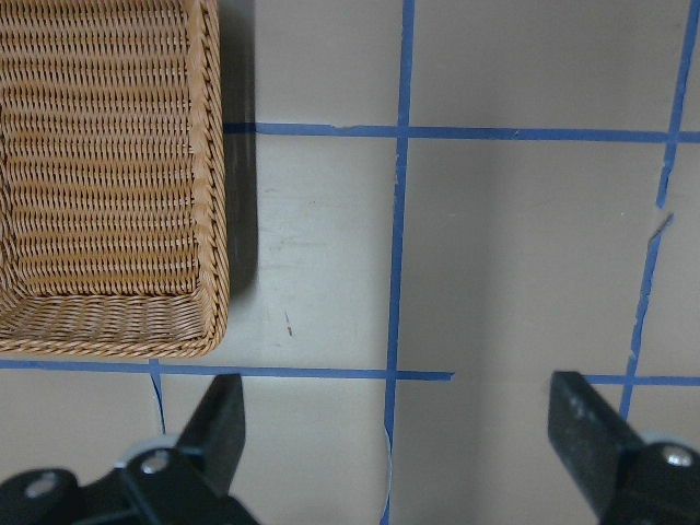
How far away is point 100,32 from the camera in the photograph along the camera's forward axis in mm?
423

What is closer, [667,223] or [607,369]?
[667,223]

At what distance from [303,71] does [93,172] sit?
0.206 metres

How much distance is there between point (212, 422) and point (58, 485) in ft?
0.106

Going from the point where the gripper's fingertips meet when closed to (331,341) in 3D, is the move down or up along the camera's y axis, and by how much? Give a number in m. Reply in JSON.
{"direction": "down", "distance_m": 0.041}

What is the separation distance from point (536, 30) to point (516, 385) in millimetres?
331

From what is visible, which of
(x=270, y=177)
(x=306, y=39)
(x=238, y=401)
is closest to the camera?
(x=238, y=401)

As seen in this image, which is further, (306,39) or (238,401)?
(306,39)

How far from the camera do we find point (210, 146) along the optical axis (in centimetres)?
39.6

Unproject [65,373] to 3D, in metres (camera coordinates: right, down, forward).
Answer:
(-0.298, 0.114, 0.517)

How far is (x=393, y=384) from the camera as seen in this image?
0.516 metres

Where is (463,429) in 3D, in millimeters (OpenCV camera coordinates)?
(108, 175, 529)

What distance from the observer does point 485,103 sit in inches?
17.48

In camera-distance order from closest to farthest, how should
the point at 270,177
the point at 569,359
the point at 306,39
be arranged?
the point at 306,39 < the point at 270,177 < the point at 569,359

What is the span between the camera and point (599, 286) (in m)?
0.487

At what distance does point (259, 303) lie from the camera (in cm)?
49.5

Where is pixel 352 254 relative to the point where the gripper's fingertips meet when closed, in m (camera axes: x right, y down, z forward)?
(-0.017, -0.045, 0.322)

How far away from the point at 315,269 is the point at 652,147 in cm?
32.2

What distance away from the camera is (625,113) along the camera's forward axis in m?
0.445

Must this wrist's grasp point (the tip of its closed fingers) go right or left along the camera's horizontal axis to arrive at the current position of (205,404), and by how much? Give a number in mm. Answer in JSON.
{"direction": "left", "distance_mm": 49}

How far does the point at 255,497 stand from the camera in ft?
1.817

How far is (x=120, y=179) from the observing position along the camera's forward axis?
0.454 m

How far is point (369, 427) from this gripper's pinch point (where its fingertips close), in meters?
0.394

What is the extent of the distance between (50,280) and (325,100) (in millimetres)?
306

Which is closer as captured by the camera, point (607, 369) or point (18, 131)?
point (18, 131)

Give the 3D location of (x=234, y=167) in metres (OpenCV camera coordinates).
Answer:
(-0.112, -0.084, 0.461)

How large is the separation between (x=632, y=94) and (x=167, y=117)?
401 mm
